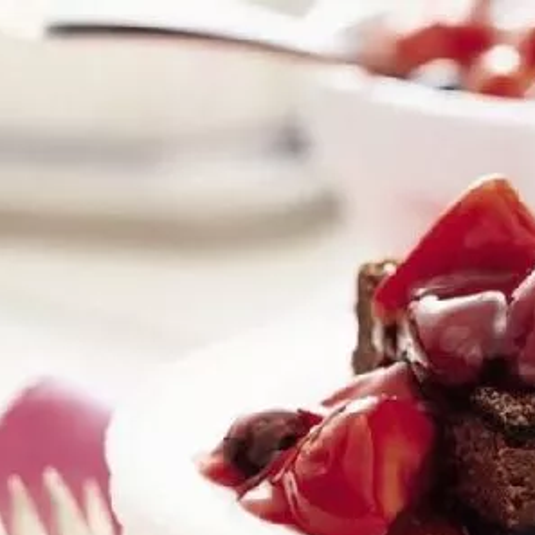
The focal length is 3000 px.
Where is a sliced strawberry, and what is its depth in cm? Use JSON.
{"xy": [469, 244], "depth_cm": 46.0}
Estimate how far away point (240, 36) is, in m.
0.635
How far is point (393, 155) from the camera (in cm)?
59.3
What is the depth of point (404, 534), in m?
0.441
